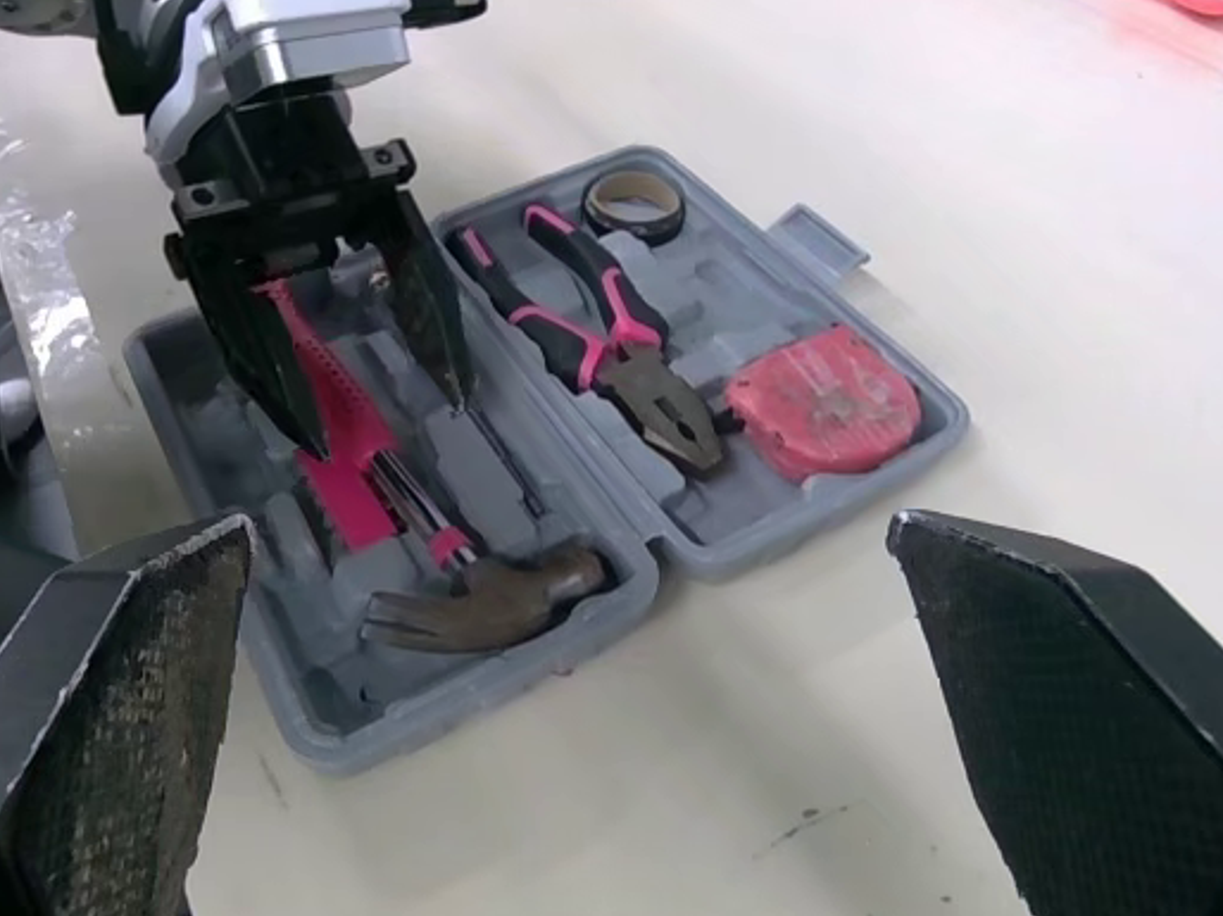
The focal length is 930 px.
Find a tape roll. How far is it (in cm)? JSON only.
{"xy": [638, 203], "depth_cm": 38.8}
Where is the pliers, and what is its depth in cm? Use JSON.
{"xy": [617, 367], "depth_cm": 32.7}
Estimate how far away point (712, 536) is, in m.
0.29
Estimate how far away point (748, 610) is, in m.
0.28
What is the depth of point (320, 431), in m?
0.29
